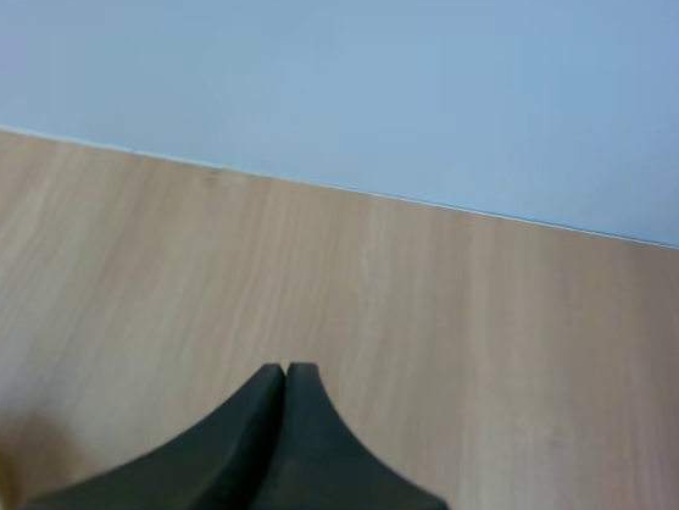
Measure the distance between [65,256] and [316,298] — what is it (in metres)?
0.19

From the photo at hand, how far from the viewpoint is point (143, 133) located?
369mm

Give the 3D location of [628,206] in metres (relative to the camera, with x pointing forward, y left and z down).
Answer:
(0.348, -0.215, -0.036)

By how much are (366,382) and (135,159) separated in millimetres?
260

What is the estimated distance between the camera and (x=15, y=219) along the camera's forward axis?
1.168 feet

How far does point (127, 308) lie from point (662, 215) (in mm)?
395

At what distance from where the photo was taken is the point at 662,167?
1.018 feet

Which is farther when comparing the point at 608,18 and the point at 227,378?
the point at 227,378

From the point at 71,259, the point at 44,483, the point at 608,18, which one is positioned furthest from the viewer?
the point at 71,259

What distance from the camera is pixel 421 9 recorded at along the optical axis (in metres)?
0.24

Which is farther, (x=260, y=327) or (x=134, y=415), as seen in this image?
(x=260, y=327)

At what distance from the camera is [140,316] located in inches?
12.74

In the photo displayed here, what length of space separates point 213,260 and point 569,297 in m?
0.27

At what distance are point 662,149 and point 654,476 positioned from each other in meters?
0.21

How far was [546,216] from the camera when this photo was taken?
0.37 meters

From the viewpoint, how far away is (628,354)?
0.33 meters

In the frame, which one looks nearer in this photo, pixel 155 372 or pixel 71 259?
pixel 155 372

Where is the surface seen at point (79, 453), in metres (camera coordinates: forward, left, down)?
(0.279, 0.154, 0.118)

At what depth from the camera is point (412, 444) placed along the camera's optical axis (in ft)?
0.96

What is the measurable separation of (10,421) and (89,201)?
6.49 inches

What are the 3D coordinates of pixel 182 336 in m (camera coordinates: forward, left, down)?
(0.318, 0.106, 0.055)

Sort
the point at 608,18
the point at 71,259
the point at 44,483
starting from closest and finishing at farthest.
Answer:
the point at 608,18, the point at 44,483, the point at 71,259

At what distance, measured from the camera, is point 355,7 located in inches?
9.84
